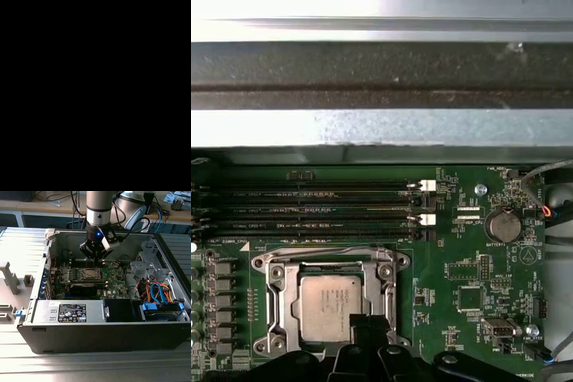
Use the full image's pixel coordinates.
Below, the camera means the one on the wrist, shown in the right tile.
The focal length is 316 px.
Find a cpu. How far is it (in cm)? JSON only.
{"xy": [332, 306], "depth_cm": 19.9}
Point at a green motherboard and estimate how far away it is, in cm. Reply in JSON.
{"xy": [463, 274], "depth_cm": 20.8}
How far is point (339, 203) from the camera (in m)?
0.204
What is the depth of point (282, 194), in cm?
20.4
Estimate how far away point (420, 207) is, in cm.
19.7
